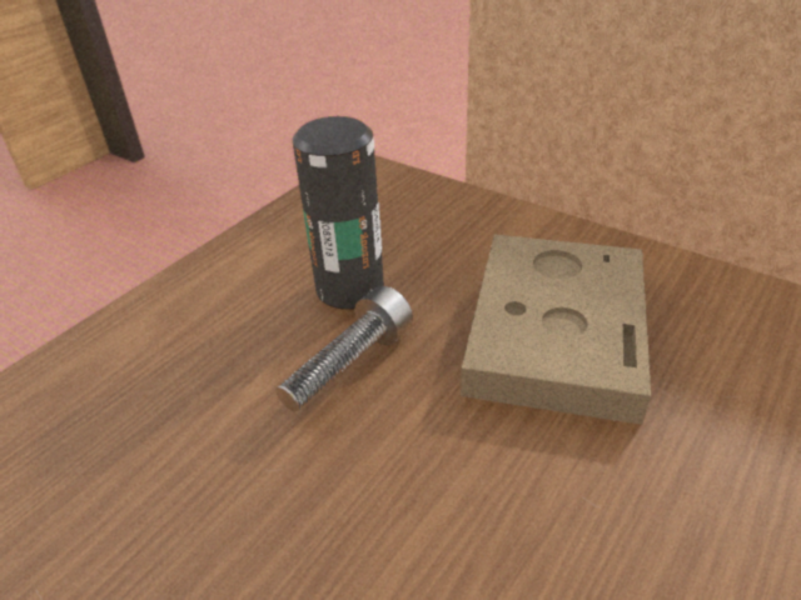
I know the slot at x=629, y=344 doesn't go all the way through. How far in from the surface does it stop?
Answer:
10 millimeters
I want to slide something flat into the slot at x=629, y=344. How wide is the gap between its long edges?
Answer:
8 millimeters
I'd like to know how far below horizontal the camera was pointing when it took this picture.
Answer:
40 deg
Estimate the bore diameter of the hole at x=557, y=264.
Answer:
36 millimeters
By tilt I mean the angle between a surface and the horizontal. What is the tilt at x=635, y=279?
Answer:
0 deg
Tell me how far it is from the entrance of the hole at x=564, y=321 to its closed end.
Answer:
5 millimeters
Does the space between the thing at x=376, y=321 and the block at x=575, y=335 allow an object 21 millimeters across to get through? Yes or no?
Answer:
Yes
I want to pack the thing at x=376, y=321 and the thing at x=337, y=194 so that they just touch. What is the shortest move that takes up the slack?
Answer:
12 millimeters
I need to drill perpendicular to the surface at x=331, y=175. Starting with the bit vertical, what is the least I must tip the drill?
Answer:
90 deg
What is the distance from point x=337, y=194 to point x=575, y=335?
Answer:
181 millimeters
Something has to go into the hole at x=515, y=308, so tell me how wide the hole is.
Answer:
15 millimeters
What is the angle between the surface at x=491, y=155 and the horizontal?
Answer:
90 deg
